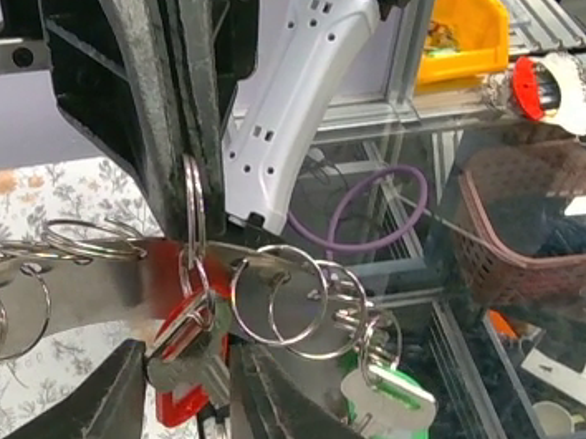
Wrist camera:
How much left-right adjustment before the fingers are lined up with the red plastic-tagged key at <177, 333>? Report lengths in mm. left: 1
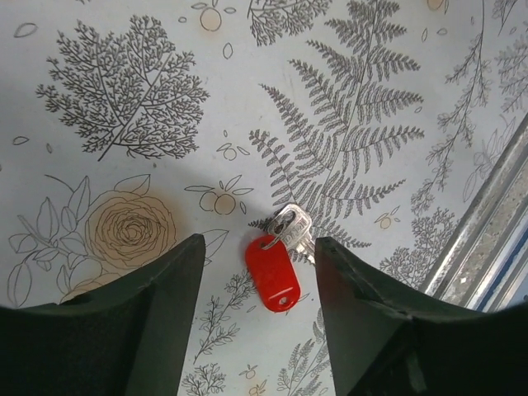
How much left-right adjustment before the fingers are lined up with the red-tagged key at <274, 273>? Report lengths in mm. right: 8
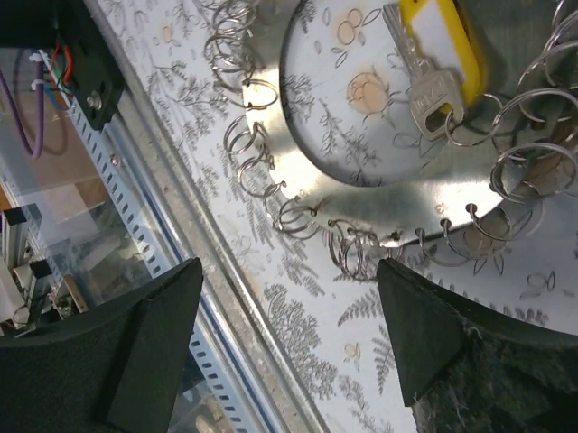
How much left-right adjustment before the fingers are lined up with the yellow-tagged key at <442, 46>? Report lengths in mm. right: 52
